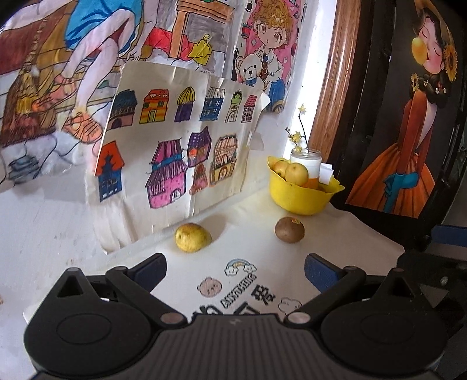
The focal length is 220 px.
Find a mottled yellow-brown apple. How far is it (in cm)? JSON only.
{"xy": [295, 173], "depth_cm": 46.5}
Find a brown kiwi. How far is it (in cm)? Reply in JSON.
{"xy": [289, 230], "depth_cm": 43.2}
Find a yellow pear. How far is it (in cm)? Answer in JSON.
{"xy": [192, 238], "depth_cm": 35.0}
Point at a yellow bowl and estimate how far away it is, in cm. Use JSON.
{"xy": [302, 201], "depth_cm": 50.5}
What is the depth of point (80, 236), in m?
0.245
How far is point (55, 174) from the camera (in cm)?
18.5
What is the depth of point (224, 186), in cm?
47.2
